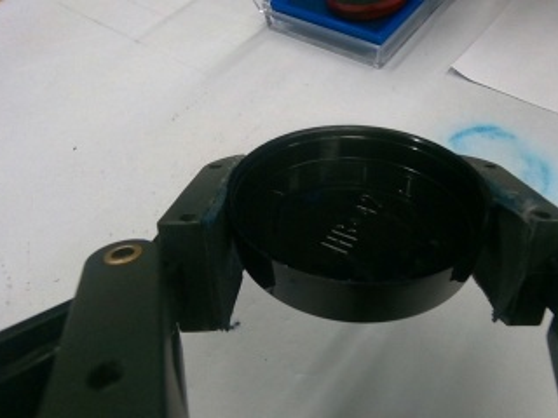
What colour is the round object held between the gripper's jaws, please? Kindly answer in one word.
Black
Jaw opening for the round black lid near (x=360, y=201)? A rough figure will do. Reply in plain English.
Approximately 6cm.
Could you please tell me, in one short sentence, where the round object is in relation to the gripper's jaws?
The round object is between the two jaws of the gripper.
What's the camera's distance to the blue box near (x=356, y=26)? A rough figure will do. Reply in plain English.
Looks like 21cm.
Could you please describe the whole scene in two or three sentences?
A shallow, round, glossy object is held between two dark gripper jaws above a pale surface. Behind it are a clear-edged container with something red on it, a smudge on the surface and what looks like a sheet of paper. Part of the gripper's arm, with a brass-coloured ring, shows at the lower left.
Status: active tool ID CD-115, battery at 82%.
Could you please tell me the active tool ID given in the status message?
It is CD-115.
